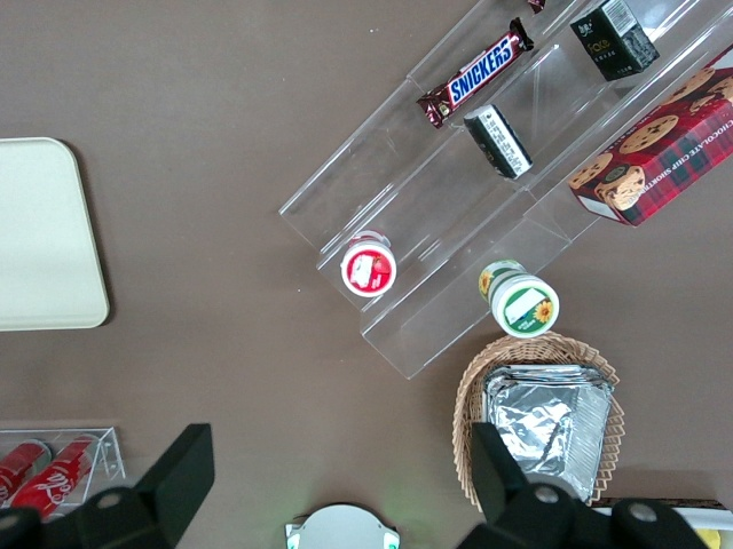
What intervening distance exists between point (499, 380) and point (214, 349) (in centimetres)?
39.5

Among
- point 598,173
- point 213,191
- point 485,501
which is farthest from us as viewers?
point 213,191

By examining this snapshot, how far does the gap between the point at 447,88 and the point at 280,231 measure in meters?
0.273

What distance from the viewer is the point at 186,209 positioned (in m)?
0.589

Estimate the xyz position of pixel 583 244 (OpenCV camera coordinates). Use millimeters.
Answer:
(277, -36, 601)

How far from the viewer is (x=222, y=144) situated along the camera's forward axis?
56.5cm

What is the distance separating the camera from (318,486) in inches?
28.04

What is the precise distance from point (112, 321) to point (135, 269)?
0.287 ft

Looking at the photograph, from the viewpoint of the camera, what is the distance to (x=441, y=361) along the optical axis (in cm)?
65.2

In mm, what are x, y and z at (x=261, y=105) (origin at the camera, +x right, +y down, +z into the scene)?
(-136, -201, 553)

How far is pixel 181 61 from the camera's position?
538mm

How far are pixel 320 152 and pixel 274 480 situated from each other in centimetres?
50.3

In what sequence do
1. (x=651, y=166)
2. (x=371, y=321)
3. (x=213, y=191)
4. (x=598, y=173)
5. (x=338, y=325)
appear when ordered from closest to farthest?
(x=651, y=166) < (x=598, y=173) < (x=371, y=321) < (x=213, y=191) < (x=338, y=325)

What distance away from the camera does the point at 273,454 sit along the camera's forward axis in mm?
696

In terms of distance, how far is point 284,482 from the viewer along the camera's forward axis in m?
0.710

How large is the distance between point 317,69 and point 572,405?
538 millimetres

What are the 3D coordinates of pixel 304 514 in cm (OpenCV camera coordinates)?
(-11.1, 38.8, 72.7)

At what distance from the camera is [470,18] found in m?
0.526

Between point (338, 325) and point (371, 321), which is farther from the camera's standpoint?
point (338, 325)

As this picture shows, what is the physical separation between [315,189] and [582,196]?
1.018 ft

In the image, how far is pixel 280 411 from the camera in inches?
26.49

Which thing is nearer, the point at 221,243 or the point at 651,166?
the point at 651,166

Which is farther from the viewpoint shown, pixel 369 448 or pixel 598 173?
pixel 369 448
